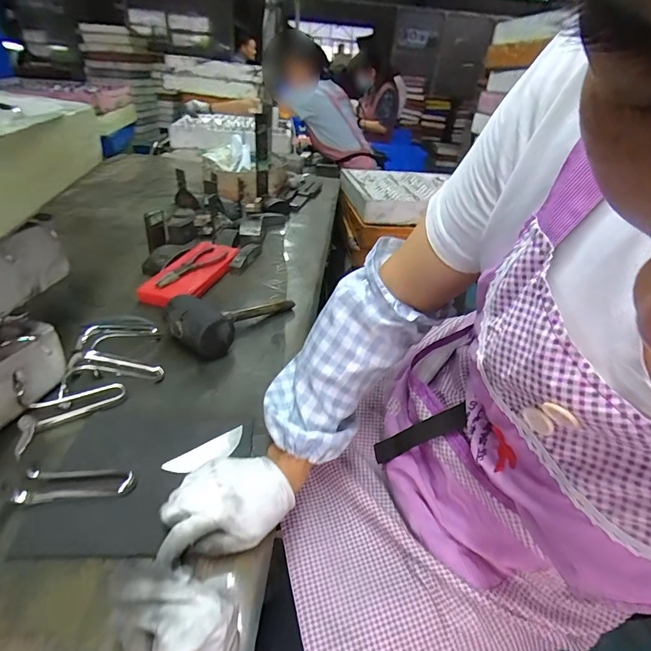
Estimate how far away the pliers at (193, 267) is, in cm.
82.6
